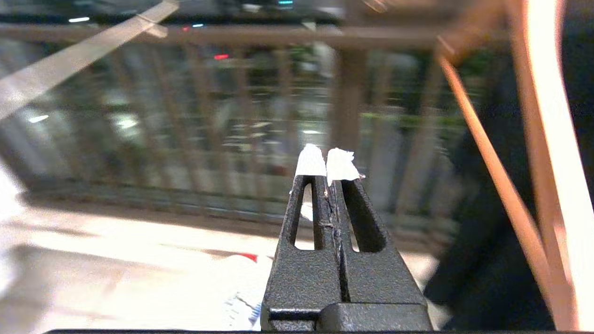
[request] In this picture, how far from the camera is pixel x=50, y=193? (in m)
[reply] 1.42 metres
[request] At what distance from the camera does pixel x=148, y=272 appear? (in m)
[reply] 1.49 metres
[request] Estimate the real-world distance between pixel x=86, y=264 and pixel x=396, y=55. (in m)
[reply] 1.71 metres
